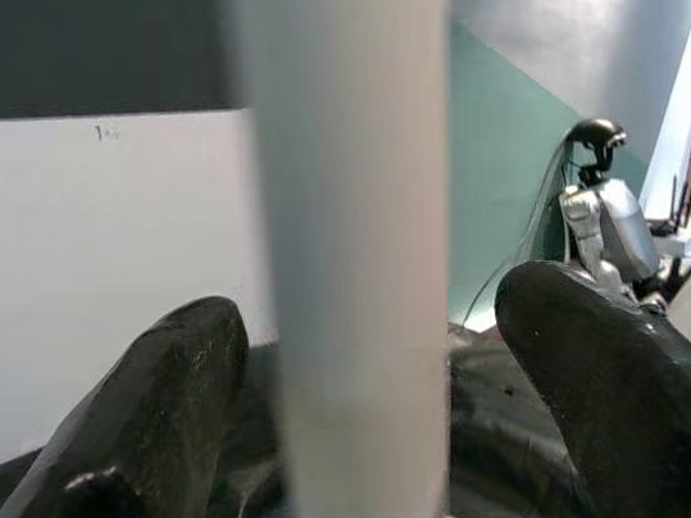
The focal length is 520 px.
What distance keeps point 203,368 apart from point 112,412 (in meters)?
0.018

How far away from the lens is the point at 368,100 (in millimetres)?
72

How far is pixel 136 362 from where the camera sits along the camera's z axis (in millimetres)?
72

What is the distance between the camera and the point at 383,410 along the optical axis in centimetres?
8.8

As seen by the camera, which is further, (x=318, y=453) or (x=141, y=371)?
(x=318, y=453)

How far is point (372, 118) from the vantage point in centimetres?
7.3

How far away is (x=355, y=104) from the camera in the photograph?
72 millimetres

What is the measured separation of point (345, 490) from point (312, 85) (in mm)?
68

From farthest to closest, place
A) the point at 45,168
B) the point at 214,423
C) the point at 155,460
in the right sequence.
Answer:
the point at 45,168
the point at 214,423
the point at 155,460

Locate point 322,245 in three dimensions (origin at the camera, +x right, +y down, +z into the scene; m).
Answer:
(-0.004, -0.002, 0.081)

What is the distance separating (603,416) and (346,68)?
2.33 inches

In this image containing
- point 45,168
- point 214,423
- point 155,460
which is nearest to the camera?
point 155,460

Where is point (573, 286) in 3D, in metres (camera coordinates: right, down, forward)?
(0.038, 0.005, 0.088)

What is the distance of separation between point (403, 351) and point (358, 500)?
0.094 feet

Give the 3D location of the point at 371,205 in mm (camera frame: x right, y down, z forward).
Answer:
(4, -8, 78)

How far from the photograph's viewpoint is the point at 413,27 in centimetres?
7.2

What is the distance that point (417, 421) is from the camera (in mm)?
91

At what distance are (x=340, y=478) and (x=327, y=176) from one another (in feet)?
0.173

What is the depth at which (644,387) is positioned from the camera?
68 millimetres

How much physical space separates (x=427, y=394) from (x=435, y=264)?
0.023 m

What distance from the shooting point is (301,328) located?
0.086 m

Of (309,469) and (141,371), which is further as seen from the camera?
(309,469)

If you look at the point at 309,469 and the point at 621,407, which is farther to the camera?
the point at 309,469
